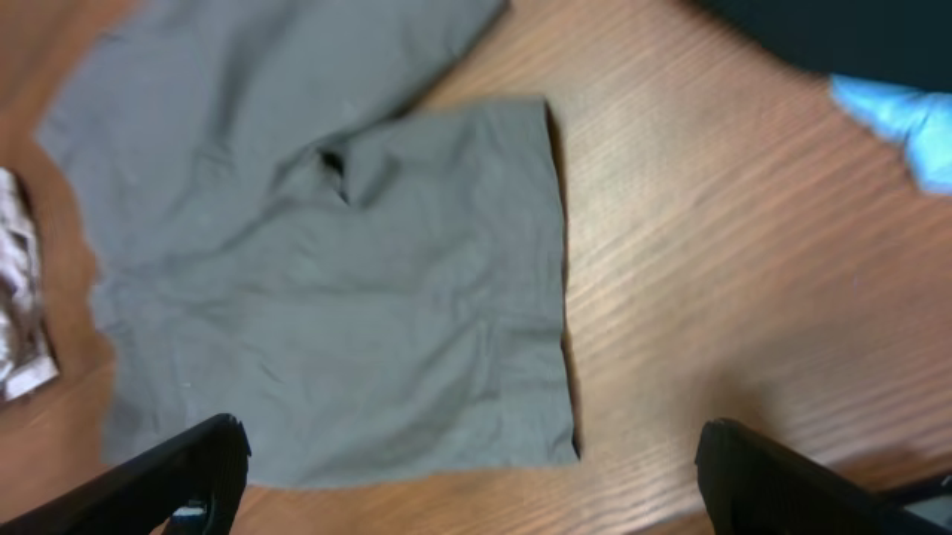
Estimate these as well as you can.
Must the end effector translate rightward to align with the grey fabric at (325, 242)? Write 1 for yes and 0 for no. 0
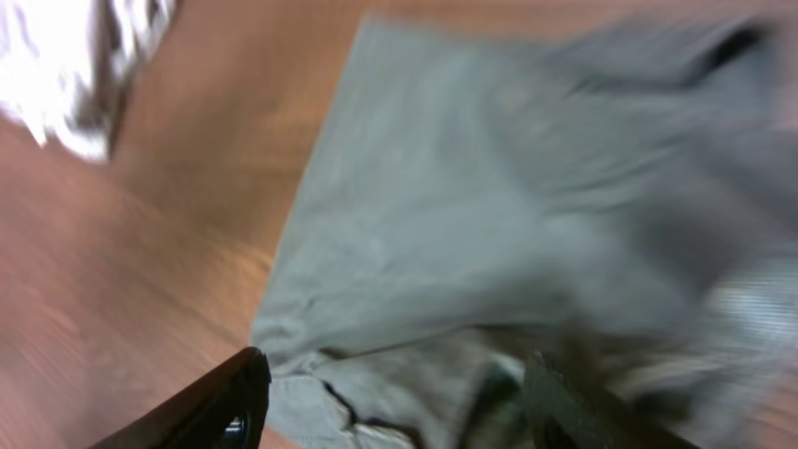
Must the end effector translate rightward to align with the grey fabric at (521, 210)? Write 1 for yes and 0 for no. 1
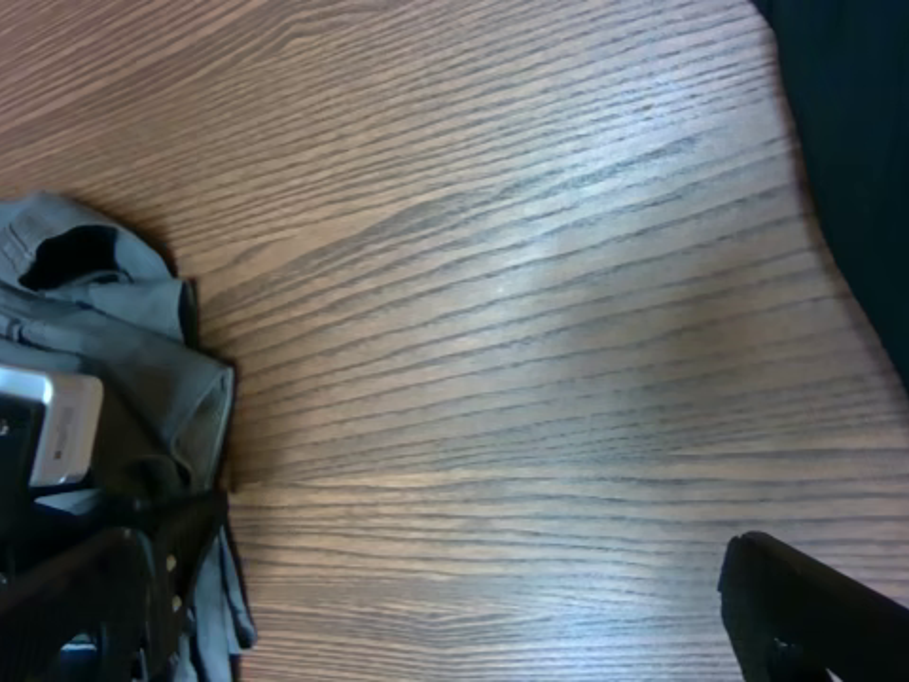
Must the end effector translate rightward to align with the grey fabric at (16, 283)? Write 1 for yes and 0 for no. 0
